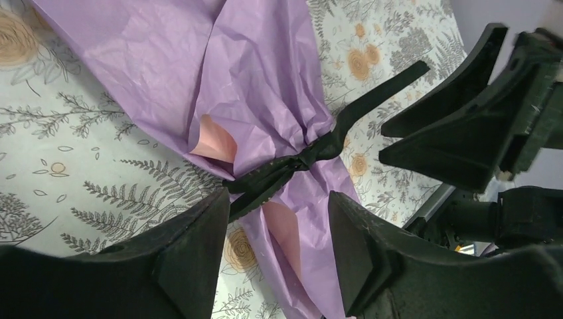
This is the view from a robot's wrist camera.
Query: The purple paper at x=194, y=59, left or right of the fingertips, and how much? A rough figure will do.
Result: Left 3 inches
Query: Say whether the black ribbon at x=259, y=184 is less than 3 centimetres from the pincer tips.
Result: No
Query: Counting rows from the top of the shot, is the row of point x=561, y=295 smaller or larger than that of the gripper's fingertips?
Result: Larger
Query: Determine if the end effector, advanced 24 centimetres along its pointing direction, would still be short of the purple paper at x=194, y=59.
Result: No
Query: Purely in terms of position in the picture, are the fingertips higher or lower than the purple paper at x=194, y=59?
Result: Lower
